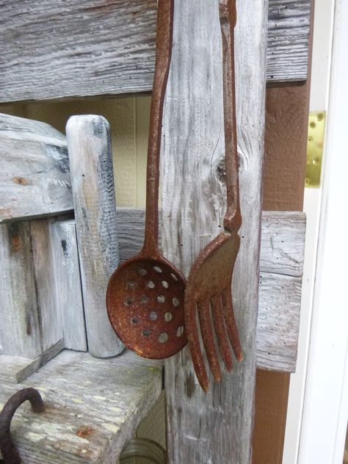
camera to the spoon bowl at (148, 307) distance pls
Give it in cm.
42.8 centimeters.
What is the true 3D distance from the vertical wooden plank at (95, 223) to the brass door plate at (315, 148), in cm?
29.8 centimeters.
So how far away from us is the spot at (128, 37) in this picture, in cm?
46.1 centimeters.
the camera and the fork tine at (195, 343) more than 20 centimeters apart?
Yes.
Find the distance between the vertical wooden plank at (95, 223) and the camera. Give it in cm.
47.5 centimeters.
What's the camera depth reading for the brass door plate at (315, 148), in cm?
58.7 centimeters.
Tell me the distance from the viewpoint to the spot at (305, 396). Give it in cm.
65.6 centimeters.
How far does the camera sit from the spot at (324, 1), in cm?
54.7 centimeters.
